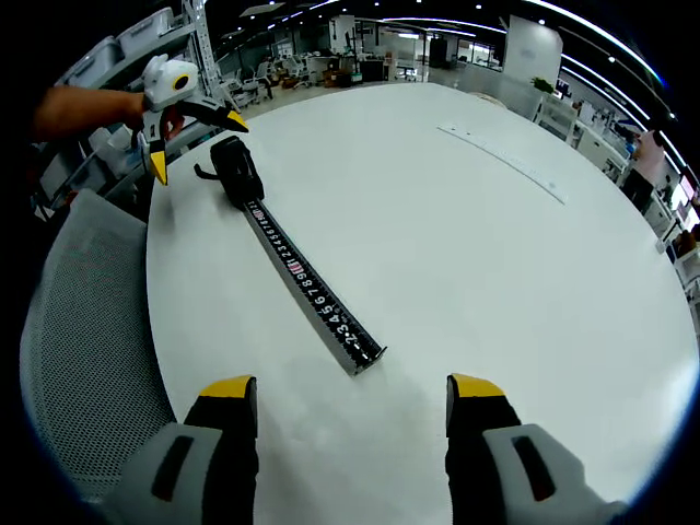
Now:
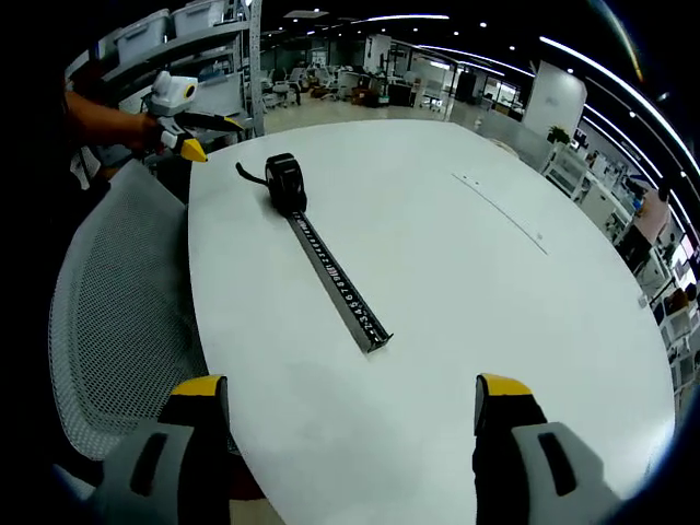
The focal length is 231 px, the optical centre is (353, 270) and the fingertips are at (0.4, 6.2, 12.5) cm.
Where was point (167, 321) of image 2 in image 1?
[135, 359]
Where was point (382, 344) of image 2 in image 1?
[372, 363]
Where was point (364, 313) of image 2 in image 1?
[343, 320]
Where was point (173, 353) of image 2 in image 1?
[143, 395]
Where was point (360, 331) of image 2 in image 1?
[340, 349]
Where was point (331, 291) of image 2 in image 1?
[296, 293]
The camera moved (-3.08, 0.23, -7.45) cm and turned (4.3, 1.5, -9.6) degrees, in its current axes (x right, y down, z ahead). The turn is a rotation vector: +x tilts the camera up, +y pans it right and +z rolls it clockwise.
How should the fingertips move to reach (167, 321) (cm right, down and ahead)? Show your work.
Same point in image 1: (135, 359)
Lens distortion: too large to triangulate
Estimated depth ≈ 21.2 cm
Right of the camera ≈ -23.0 cm
Down from the camera ≈ 6.2 cm
Offset = (right, down, depth) - fingertips = (-23.0, 6.2, 21.2) - (0.4, 6.2, 12.5) = (-23.4, 0.0, 8.7) cm
Between the fingers? no
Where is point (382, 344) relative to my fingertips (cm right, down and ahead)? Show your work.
Same point in image 1: (372, 363)
Lens distortion: small
Without the rotation = (372, 363) rotated by (-4.3, -1.5, 9.6) degrees = (349, 385)
Shift in y = 385 - 344 = 41 px
Pixels from centre = 385 - 270 = 115 px
Depth = (focal length * move down - pixels from centre * move ahead) / shift = (231 * 0.23 - 115 * (-7.45)) / 41 = (53.13 - (-856.75)) / 41 = 909.88 / 41 = 22.2 cm
Right of the camera ≈ 2.8 cm
Down from the camera ≈ 7.4 cm
Offset = (right, down, depth) - fingertips = (2.8, 7.4, 22.2) - (0.4, 6.2, 12.5) = (2.4, 1.2, 9.7) cm
Between the fingers? no
